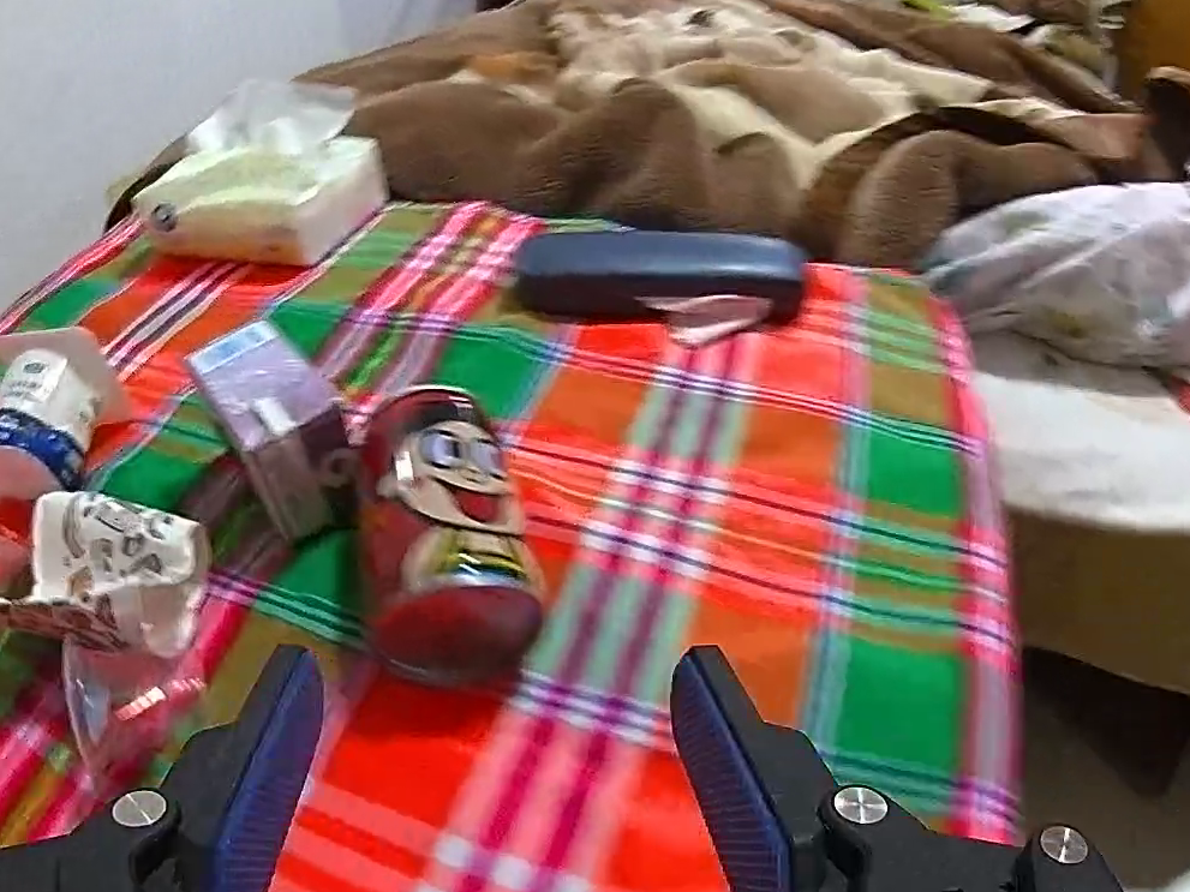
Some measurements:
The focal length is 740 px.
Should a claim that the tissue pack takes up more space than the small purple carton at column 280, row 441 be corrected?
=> No
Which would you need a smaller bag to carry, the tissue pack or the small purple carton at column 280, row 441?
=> The small purple carton
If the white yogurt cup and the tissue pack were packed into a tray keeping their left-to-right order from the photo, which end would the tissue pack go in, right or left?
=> Right
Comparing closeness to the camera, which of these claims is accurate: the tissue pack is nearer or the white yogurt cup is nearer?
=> The white yogurt cup is nearer
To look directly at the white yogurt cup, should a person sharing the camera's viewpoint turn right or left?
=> Left
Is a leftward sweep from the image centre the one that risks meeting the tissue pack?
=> Yes
